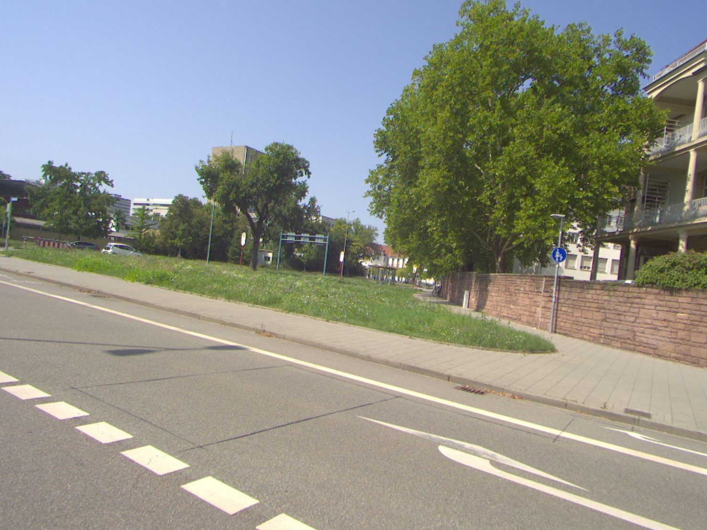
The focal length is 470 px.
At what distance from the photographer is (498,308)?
24.7m

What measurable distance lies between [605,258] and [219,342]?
71.8m

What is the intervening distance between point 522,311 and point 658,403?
552 inches

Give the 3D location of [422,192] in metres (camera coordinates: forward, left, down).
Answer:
(26.49, -3.88, -3.92)

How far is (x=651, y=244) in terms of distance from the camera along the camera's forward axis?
32.6 meters

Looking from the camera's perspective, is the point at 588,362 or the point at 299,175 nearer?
the point at 588,362

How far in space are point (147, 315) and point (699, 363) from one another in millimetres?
15369

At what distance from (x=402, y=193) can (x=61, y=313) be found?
27320 millimetres

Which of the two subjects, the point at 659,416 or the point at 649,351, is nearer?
the point at 659,416

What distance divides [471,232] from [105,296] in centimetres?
2735

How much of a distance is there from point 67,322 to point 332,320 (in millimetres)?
6632

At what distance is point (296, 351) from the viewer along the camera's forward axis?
927 centimetres

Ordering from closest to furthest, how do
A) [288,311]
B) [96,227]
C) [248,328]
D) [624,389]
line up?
[624,389] → [248,328] → [288,311] → [96,227]

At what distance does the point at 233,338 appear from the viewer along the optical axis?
9.92 metres

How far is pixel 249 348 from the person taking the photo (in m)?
8.85

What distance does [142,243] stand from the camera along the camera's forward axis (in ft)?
252

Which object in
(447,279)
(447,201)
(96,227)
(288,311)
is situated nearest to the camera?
(288,311)

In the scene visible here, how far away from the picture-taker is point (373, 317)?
13.9 m

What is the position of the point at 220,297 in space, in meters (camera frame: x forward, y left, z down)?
(16.23, 4.59, 1.11)

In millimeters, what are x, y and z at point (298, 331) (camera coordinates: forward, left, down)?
(11338, 1339, 1553)

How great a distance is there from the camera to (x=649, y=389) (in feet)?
29.4

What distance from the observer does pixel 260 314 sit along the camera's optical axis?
1342 centimetres
